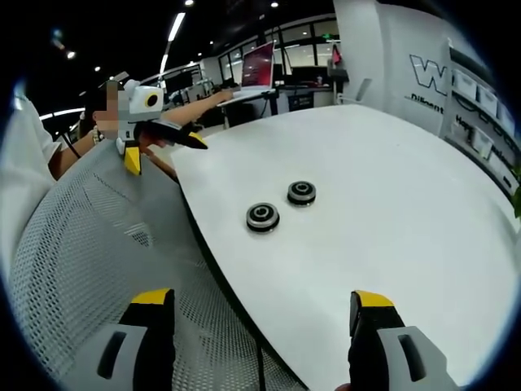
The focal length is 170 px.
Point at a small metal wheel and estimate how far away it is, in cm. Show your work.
Position in the image: (263, 217)
Edges: (247, 217), (279, 217)
Size in the image = 279 - 247 = 32 px
Real size ≈ 4.2 cm
Distance = focal length * real size / size in the image = 170 * 4.2 / 32 = 22.3 cm
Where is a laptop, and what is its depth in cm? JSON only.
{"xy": [257, 61], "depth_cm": 58.3}
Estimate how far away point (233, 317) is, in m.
0.151
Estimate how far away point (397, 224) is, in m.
0.195
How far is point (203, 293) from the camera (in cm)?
16.0
